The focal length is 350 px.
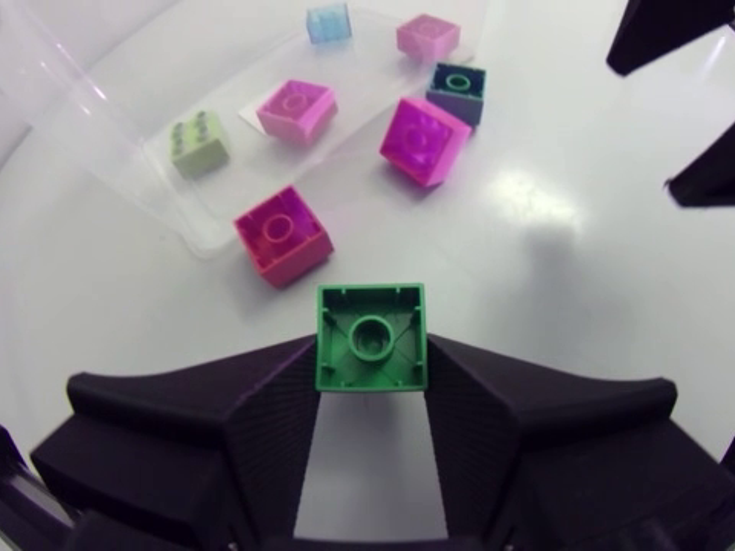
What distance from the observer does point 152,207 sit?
0.18 meters

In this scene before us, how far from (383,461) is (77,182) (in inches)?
12.01

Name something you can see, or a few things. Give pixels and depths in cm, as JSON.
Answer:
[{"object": "green brick", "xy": [372, 337], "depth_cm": 10.5}, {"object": "red brick", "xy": [282, 234], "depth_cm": 14.8}]

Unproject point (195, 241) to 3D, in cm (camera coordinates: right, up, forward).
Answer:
(-9.3, 1.7, 17.0)

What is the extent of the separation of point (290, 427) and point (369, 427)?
0.06 meters

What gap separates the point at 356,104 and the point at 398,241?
0.10 m

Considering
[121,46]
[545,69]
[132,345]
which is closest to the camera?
[132,345]

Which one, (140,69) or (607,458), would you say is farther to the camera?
(140,69)

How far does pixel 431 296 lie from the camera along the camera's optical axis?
14.5 centimetres

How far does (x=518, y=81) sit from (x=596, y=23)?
18.4 cm

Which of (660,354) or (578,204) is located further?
(578,204)

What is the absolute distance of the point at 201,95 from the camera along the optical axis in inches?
8.70

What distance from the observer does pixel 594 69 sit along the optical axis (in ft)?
0.64

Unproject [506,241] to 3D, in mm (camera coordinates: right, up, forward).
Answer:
(64, 15, 151)

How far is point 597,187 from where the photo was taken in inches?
6.14

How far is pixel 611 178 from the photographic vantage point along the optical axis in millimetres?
157

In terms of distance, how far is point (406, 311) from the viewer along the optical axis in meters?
0.11

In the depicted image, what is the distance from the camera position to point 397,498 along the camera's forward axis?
116 millimetres
